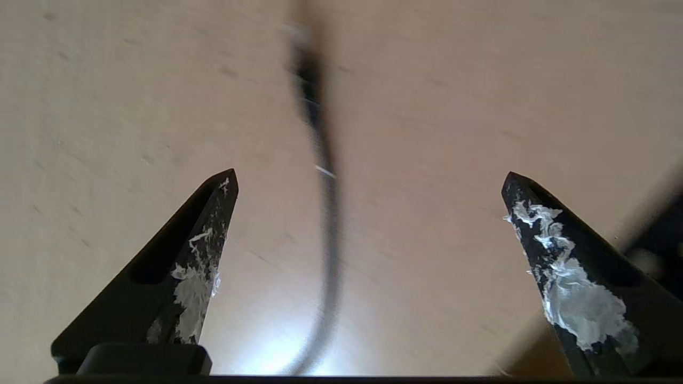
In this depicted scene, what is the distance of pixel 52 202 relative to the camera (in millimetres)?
219

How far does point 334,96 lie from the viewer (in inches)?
6.83

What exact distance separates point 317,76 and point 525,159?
0.384ft

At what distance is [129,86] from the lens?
7.02 inches

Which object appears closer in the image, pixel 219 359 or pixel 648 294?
pixel 648 294

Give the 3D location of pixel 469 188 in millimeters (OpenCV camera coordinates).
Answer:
(71, -4, 191)

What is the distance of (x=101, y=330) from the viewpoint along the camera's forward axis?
62mm

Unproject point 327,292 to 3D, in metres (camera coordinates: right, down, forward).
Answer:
(-0.009, 0.064, 0.231)

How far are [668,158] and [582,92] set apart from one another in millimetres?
62

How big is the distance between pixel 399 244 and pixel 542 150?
93 millimetres

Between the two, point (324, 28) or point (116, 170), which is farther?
point (116, 170)

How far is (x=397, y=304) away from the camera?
231 millimetres

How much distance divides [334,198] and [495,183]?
0.293ft

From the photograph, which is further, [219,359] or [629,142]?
[219,359]

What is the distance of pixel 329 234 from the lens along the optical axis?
8.27 inches

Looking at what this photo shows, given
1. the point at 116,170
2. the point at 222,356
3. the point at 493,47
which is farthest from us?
the point at 222,356

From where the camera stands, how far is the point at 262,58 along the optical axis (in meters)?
0.167

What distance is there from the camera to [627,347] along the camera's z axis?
0.220 feet

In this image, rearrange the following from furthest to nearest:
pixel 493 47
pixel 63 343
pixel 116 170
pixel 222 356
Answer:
pixel 222 356
pixel 116 170
pixel 493 47
pixel 63 343

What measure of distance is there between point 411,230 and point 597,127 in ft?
0.358

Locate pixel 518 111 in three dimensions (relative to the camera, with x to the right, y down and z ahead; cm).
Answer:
(8.8, -4.3, 17.2)

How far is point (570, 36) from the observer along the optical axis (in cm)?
15.6

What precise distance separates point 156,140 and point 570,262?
0.640 ft
